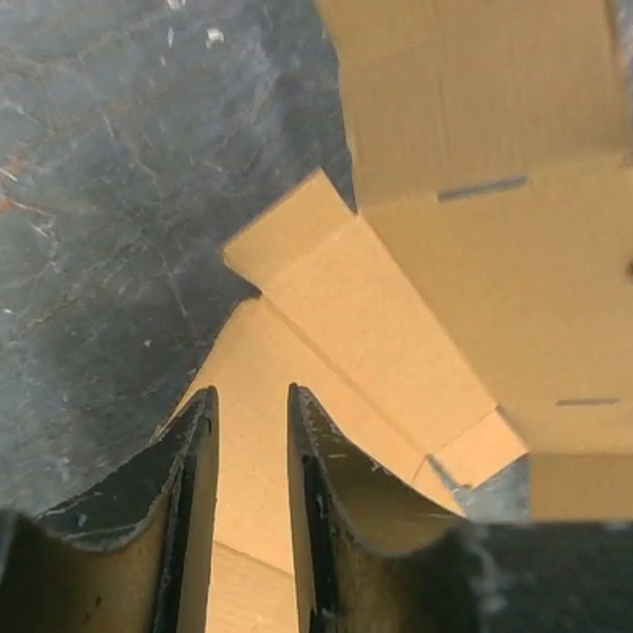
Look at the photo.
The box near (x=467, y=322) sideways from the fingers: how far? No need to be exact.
It's 4 in right.

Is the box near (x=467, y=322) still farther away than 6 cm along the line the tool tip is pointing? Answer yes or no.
Yes

